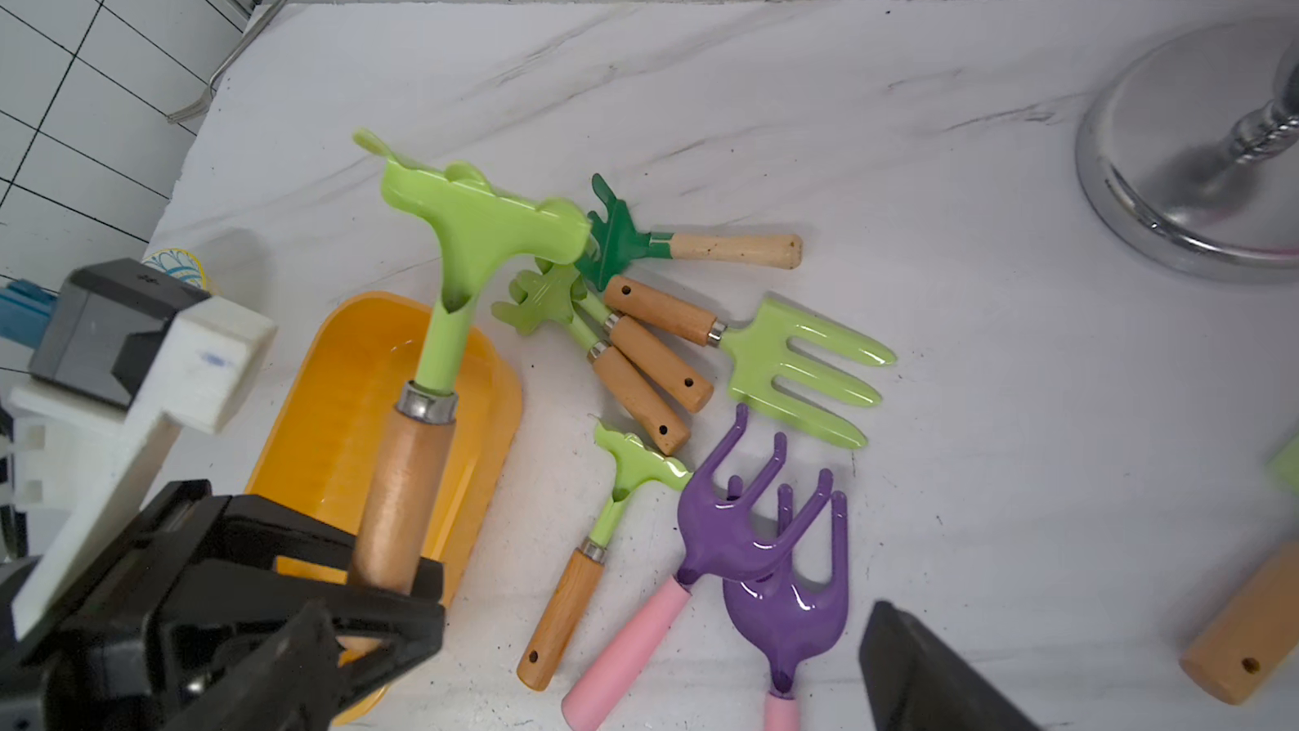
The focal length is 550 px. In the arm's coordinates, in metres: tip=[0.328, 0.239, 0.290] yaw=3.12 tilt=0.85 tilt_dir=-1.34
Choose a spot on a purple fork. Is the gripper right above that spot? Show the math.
Purple fork: at (727, 550)
Going straight down, the gripper lands at: (724, 572)
Error right in the picture ≈ 0.003 m
Error up in the picture ≈ 0.012 m
Picture right, in the arm's axes = (cos(yaw), sin(yaw)) = (cos(3.12), sin(3.12)) = (-1.000, 0.022)
Picture up, in the arm's axes = (-sin(yaw), cos(yaw)) = (-0.022, -1.000)
Move = error right × picture right + error up × picture up = 0.003 × (-1.000, 0.022) + 0.012 × (-0.022, -1.000) = (-0.003, -0.012) m
New position = tip + move = (0.328, 0.239) + (-0.003, -0.012) = (0.325, 0.227) m
Distance to move = √((-0.003)² + (-0.012)²) = 0.012 m
Lined up (within 0.02 m)? 0.012 < 0.02, so yes
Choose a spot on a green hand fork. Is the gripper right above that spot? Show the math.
Green hand fork: at (639, 465)
Going straight down, the gripper lands at: (724, 572)
Error right in the picture ≈ -0.052 m
Error up in the picture ≈ 0.061 m
Picture right, in the arm's axes = (cos(yaw), sin(yaw)) = (cos(3.12), sin(3.12)) = (-1.000, 0.022)
Picture up, in the arm's axes = (-sin(yaw), cos(yaw)) = (-0.022, -1.000)
Move = error right × picture right + error up × picture up = -0.052 × (-1.000, 0.022) + 0.061 × (-0.022, -1.000) = (0.051, -0.062) m
New position = tip + move = (0.328, 0.239) + (0.051, -0.062) = (0.379, 0.177) m
Distance to move = √(0.051² + (-0.062)²) = 0.080 m
Lined up (within 0.02 m)? 0.080 ≥ 0.02, so no
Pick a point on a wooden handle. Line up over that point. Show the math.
Wooden handle: at (574, 591)
Going straight down, the gripper lands at: (724, 572)
Error right in the picture ≈ -0.094 m
Error up in the picture ≈ -0.012 m
Picture right, in the arm's axes = (cos(yaw), sin(yaw)) = (cos(3.12), sin(3.12)) = (-1.000, 0.022)
Picture up, in the arm's axes = (-sin(yaw), cos(yaw)) = (-0.022, -1.000)
Move = error right × picture right + error up × picture up = -0.094 × (-1.000, 0.022) + (-0.012) × (-0.022, -1.000) = (0.094, 0.010) m
New position = tip + move = (0.328, 0.239) + (0.094, 0.010) = (0.422, 0.249) m
Distance to move = √(0.094² + 0.010²) = 0.095 m
Already lined up (within 0.02 m)? 0.095 ≥ 0.02, so no
